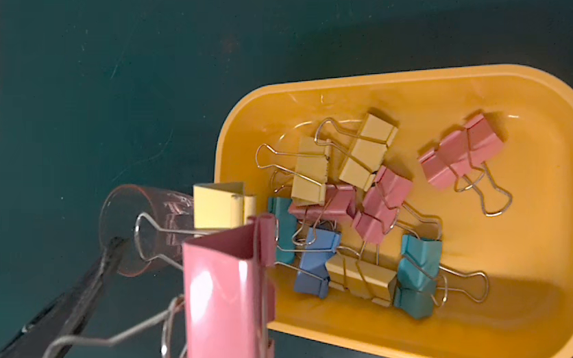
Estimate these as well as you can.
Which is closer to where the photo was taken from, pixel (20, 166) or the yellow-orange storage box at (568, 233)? the yellow-orange storage box at (568, 233)
